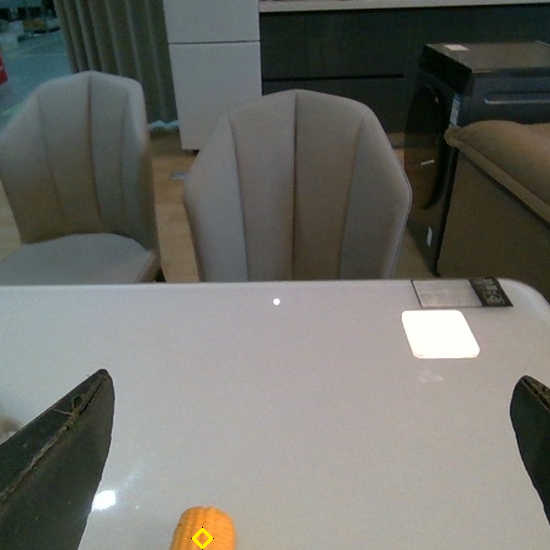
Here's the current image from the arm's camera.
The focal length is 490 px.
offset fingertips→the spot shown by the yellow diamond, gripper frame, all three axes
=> 2.5 inches to the left, 11.2 inches down and 5.7 inches forward, gripper frame.
